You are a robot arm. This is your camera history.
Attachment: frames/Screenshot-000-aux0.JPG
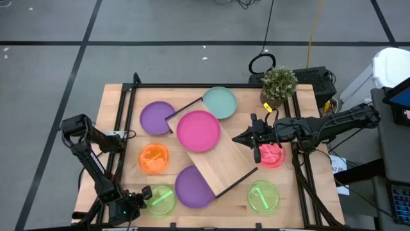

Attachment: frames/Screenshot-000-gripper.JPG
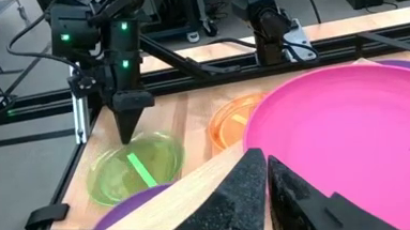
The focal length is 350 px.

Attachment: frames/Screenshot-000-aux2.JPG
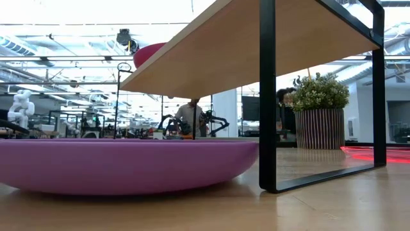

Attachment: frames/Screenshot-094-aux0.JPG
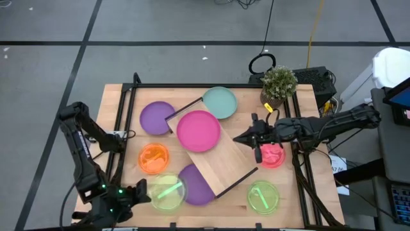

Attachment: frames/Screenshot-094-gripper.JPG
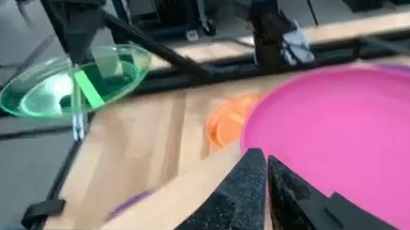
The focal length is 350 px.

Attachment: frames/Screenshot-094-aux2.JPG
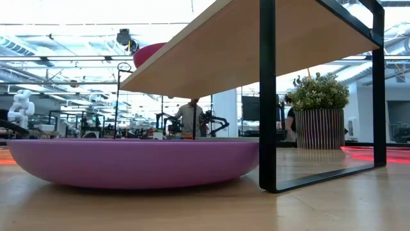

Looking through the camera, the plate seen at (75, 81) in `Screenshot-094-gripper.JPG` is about 42.8 cm away.
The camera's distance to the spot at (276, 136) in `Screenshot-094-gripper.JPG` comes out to 30.7 cm.
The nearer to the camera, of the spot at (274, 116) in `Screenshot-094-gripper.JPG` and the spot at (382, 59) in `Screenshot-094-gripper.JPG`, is the spot at (274, 116) in `Screenshot-094-gripper.JPG`.
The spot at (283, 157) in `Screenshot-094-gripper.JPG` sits 29.3 cm from the camera.
